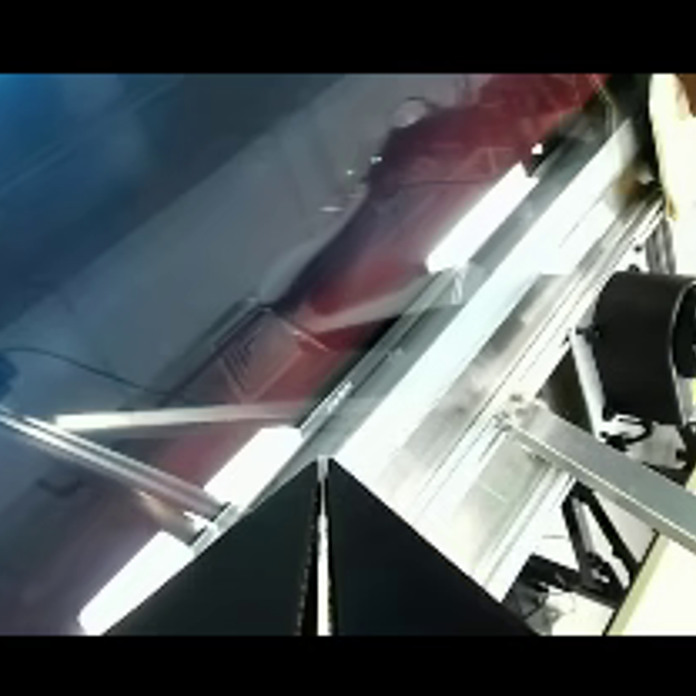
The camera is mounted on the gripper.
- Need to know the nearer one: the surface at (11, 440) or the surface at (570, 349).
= surface at (11, 440)
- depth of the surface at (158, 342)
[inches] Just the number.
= 16.5
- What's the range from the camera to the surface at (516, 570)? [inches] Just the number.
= 27.8
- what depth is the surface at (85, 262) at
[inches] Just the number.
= 14.9
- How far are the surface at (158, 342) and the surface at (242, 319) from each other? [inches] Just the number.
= 2.3
